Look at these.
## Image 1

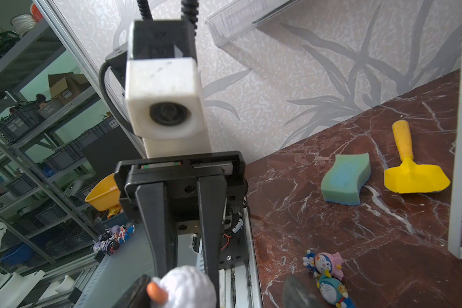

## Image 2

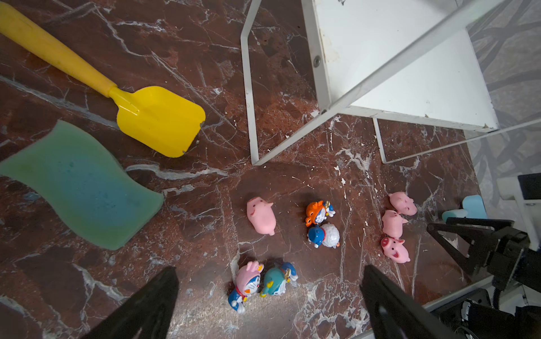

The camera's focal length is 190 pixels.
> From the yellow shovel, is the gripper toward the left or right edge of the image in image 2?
right
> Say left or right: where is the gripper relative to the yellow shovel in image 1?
left
